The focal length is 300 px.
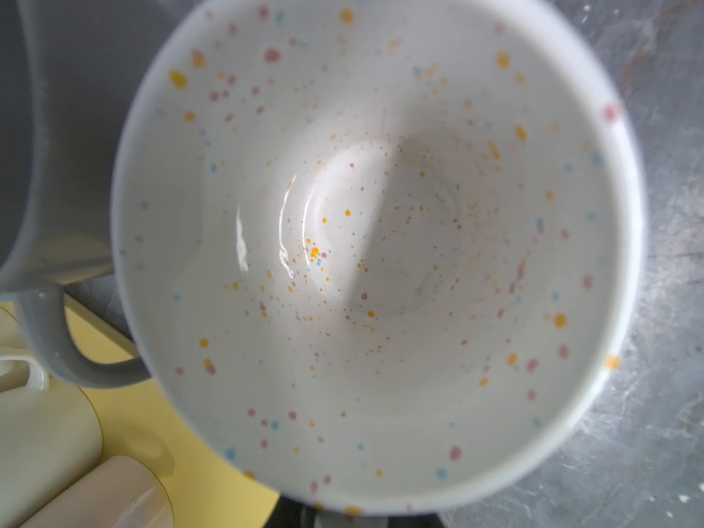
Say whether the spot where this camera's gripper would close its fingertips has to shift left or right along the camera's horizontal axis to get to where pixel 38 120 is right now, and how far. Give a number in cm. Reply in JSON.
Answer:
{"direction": "left", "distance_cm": 5.5}

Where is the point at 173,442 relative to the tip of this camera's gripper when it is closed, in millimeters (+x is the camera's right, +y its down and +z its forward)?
(-131, 71, 123)

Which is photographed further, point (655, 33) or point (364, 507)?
point (655, 33)

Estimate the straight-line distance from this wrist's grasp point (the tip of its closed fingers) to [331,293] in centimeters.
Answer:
5.4

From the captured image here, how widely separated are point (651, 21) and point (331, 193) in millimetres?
134

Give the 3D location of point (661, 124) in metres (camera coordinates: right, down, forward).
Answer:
(0.119, -0.050, 0.114)

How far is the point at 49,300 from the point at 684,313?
8.69 inches

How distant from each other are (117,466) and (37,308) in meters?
0.220

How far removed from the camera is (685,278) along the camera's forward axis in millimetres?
118

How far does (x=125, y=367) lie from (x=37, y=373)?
205 mm

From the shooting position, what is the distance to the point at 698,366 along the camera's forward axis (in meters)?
0.120

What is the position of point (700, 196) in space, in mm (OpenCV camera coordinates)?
(134, -24, 113)

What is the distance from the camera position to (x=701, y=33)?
107 mm

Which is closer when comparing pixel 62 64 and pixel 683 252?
pixel 62 64

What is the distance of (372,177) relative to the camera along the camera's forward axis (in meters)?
0.119

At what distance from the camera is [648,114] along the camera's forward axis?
11.4 cm

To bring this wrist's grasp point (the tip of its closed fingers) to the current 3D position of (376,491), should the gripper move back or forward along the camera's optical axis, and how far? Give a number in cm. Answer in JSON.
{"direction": "back", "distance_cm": 3.1}

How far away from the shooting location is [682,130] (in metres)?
0.112

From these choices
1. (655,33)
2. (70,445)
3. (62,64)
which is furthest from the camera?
(70,445)

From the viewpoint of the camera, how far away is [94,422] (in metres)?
0.233

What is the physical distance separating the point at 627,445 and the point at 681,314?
0.060 meters

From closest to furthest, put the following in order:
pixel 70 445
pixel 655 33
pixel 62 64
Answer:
pixel 62 64, pixel 655 33, pixel 70 445

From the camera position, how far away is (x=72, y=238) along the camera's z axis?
0.225 feet

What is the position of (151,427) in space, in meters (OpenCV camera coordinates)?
(-0.150, 0.114, 0.221)

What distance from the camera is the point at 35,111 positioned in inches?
2.06

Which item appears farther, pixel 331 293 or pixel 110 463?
pixel 110 463

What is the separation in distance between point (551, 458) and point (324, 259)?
0.470ft
